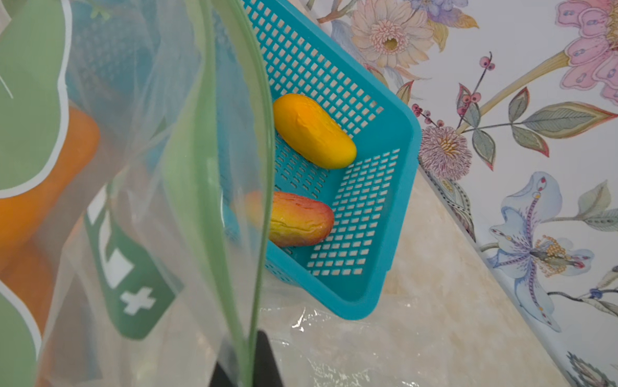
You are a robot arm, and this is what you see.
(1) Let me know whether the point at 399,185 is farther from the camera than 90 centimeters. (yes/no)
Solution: no
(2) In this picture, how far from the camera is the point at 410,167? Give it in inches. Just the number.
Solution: 16.2
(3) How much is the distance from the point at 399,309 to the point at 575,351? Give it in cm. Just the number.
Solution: 33.0
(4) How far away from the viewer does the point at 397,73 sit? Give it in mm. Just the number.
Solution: 579
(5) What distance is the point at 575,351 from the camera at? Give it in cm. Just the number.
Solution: 62.3
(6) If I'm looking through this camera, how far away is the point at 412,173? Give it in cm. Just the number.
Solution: 41.0
